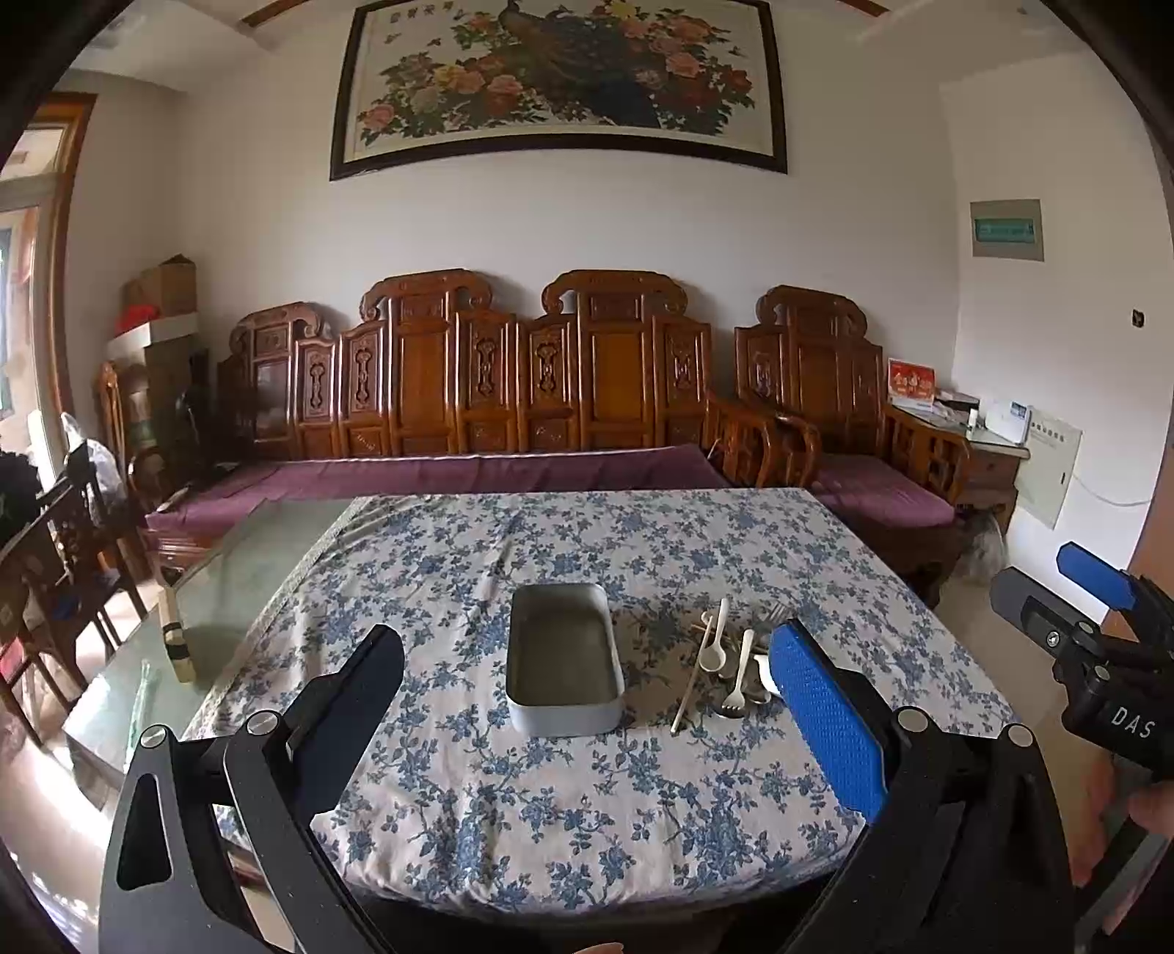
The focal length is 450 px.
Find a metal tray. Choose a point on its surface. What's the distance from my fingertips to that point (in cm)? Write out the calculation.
Where the fingertips would meet: at (585, 616), depth ≈ 13.1 cm
Metal tray: at (564, 677), depth ≈ 50.5 cm
Ahead = object depth − fingertip depth = 50.5 − 13.1 = 37.4 cm
Right of the fingertips ≈ -2.6 cm
Down from the fingertips ≈ 17.6 cm
Distance = √(ahead² + right² + down²) = √(37.4² + (-2.6)² + 17.6²) = 41.4 cm
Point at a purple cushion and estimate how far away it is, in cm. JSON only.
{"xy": [853, 485], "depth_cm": 126.0}
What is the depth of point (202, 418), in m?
1.365
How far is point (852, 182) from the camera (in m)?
1.324
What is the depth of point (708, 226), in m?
1.439
